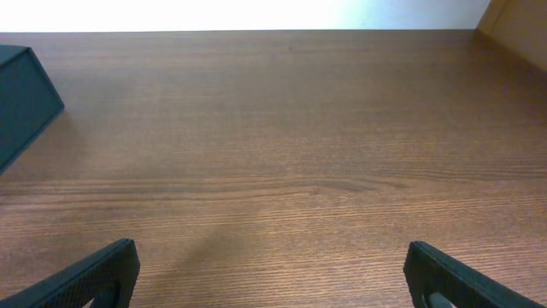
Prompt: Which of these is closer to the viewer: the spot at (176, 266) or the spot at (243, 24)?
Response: spot at (176, 266)

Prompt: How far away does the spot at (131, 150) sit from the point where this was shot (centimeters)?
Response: 31.5

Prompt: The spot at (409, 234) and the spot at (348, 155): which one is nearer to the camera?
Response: spot at (409, 234)

